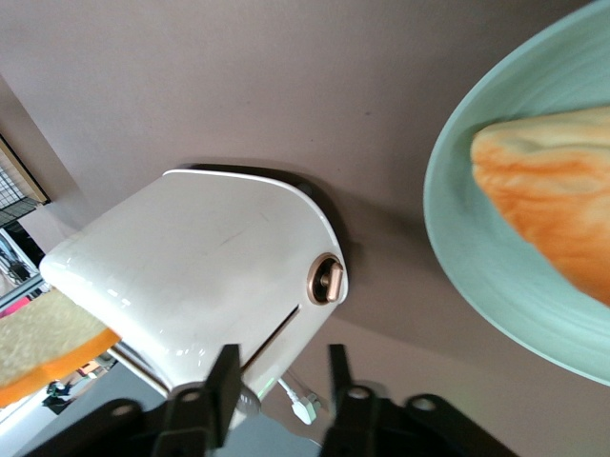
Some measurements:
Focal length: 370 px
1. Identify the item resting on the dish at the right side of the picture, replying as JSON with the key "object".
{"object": "piece of bread"}
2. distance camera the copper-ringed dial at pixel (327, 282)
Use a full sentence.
The estimated depth of the copper-ringed dial at pixel (327, 282) from the camera is 0.271 m.
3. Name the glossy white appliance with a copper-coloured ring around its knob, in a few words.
A white toaster
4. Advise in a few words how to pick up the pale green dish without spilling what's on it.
Grip the rim, keep it level
